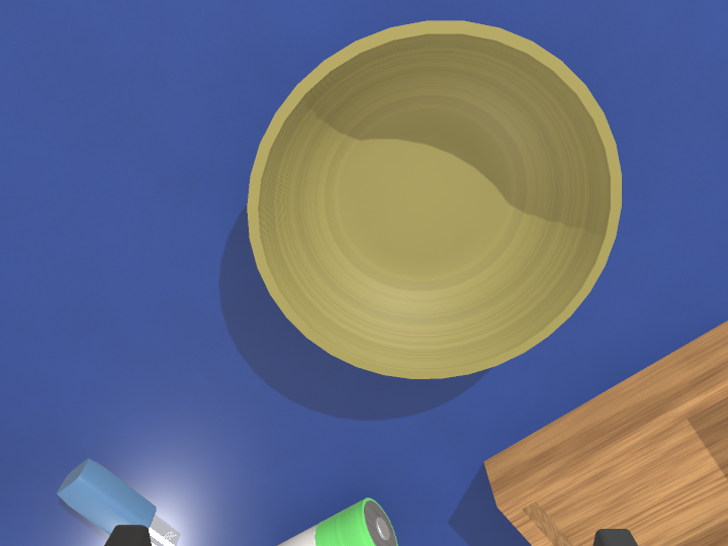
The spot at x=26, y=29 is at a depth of 0.17 meters.
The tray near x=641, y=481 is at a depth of 0.24 meters.
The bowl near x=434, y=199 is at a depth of 0.19 meters.
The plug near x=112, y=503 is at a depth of 0.23 meters.
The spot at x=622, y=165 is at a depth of 0.19 meters.
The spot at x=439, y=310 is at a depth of 0.20 meters.
